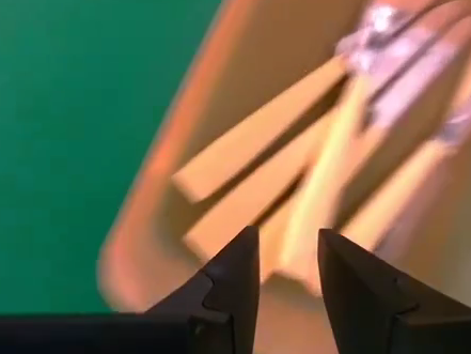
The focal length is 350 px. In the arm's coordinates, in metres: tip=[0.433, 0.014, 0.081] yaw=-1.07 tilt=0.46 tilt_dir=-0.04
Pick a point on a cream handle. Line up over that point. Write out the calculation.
Cream handle: at (232, 151)
Going straight down, the gripper lands at: (245, 224)
Gap right in the picture ≈ -0.007 m
Gap up in the picture ≈ 0.038 m
Picture right, in the arm's axes = (cos(yaw), sin(yaw)) = (cos(-1.07), sin(-1.07)) = (0.480, -0.877)
Picture up, in the arm's axes = (-sin(yaw), cos(yaw)) = (0.877, 0.480)
Move = gap right × picture right + gap up × picture up = -0.007 × (0.480, -0.877) + 0.038 × (0.877, 0.480) = (0.030, 0.024) m
Goal = tip + move = (0.433, 0.014) + (0.030, 0.024) = (0.463, 0.038) m
Length of the move = √(0.030² + 0.024²) = 0.038 m
Already lined up (within 0.02 m)? 0.038 ≥ 0.02, so no
